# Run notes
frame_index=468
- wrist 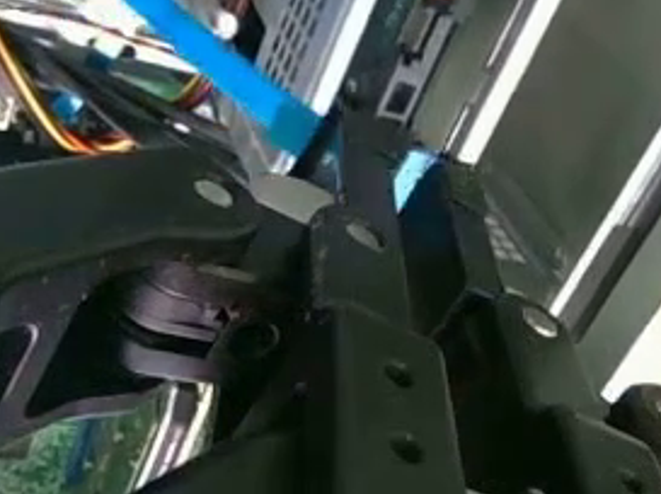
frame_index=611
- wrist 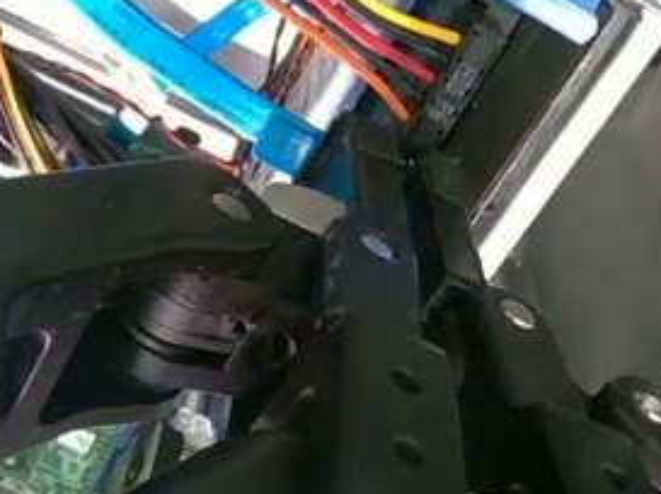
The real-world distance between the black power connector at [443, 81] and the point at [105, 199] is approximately 0.07 meters.
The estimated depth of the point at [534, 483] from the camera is 0.10 meters.
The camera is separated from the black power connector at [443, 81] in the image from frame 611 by 0.15 meters.
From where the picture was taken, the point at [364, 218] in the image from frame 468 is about 0.13 meters away.
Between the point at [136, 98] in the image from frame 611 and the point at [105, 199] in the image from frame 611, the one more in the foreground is the point at [105, 199] in the image from frame 611.
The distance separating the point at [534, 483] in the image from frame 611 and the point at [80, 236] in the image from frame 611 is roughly 0.05 meters.
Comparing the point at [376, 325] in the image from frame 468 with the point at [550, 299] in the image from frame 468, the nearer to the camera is the point at [376, 325] in the image from frame 468.
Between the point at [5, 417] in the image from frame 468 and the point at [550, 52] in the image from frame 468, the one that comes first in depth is the point at [5, 417] in the image from frame 468.
